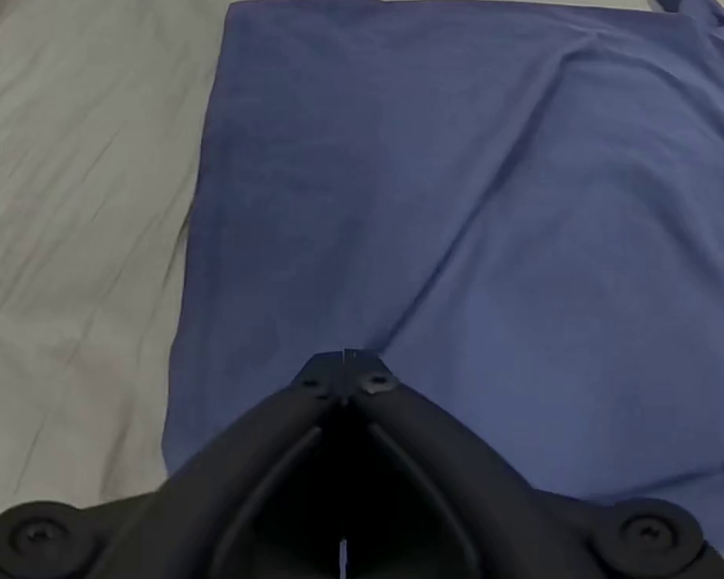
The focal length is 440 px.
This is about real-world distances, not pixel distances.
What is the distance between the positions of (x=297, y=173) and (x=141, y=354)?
13.8 centimetres

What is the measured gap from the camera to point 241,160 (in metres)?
0.26

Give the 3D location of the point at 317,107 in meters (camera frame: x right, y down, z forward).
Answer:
(-0.030, -0.120, 0.277)

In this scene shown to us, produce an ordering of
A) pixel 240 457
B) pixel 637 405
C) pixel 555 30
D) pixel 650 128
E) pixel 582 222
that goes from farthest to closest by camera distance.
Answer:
1. pixel 555 30
2. pixel 650 128
3. pixel 582 222
4. pixel 637 405
5. pixel 240 457

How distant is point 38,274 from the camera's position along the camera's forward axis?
22.9 cm

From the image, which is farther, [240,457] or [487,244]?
[487,244]

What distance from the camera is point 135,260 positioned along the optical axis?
23.6 cm

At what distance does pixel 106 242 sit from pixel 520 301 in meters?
0.24

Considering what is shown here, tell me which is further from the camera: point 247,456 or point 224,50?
point 224,50

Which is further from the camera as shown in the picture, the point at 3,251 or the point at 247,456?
the point at 3,251

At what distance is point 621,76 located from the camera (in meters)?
0.30

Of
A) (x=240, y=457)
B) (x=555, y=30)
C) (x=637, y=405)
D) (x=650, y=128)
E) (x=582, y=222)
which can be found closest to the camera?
(x=240, y=457)

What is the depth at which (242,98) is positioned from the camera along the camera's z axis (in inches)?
10.95

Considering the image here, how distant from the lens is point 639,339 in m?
0.23

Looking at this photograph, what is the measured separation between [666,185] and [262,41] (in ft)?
1.05

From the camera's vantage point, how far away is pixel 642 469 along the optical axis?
0.20m

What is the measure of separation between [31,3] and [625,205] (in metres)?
0.62

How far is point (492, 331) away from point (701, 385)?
0.461ft

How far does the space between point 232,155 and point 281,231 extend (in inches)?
2.56

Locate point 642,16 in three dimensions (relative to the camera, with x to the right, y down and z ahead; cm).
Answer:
(29.3, -25.3, 33.2)

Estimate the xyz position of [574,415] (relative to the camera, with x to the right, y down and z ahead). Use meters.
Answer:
(0.108, 0.070, 0.214)

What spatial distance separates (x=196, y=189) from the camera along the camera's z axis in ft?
0.83

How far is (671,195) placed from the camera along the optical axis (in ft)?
0.85
